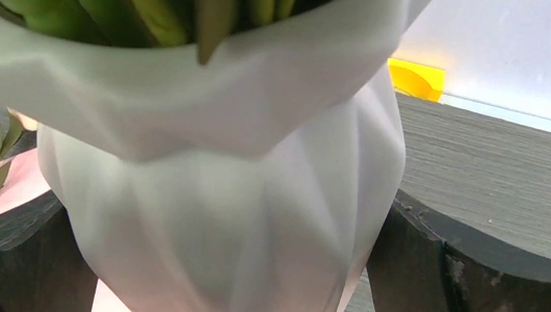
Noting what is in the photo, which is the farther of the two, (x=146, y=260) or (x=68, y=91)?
(x=146, y=260)

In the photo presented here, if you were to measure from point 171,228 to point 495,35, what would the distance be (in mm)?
349

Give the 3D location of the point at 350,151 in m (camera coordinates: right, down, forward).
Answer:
(0.013, -0.001, 0.081)

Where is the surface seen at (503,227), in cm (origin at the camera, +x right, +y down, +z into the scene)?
(15.0, 4.7, 31.1)

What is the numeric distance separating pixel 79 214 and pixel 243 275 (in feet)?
0.110

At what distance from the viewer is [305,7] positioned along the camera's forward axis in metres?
0.066

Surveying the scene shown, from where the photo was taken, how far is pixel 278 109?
0.213ft

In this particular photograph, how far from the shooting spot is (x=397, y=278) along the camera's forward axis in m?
0.115

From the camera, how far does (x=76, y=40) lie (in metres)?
0.059

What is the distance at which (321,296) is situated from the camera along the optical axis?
0.097 m

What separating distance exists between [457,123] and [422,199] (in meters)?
0.084

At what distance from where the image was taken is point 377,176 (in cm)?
9.2

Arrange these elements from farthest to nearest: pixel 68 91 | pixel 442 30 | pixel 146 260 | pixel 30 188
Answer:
pixel 442 30 → pixel 30 188 → pixel 146 260 → pixel 68 91

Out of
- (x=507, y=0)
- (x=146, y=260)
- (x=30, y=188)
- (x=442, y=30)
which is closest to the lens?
(x=146, y=260)

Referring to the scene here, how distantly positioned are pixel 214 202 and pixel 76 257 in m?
0.058

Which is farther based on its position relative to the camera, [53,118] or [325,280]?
[325,280]

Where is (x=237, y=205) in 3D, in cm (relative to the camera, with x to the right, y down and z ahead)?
(-0.6, 0.8, 7.5)

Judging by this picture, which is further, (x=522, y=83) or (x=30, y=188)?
(x=522, y=83)

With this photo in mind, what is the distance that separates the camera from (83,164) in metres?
0.078

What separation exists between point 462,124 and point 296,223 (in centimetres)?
32.0

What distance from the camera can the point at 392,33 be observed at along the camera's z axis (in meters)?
0.061

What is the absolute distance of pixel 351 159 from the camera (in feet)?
0.267
